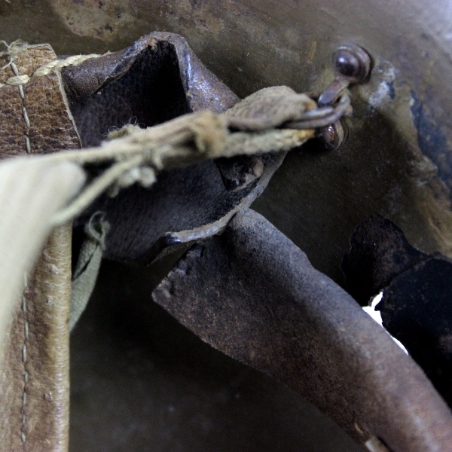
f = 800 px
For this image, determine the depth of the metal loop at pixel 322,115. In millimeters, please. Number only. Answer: 189
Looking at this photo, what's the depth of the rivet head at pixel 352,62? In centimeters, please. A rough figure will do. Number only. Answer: 19
